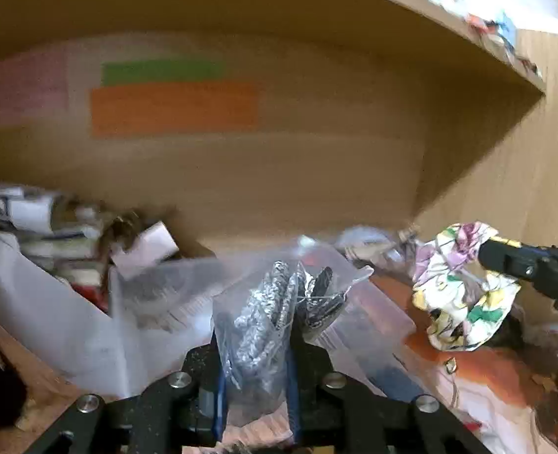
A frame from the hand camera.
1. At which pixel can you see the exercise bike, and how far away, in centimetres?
exercise bike not visible
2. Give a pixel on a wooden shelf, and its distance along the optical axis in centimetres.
(209, 183), 37.8 cm
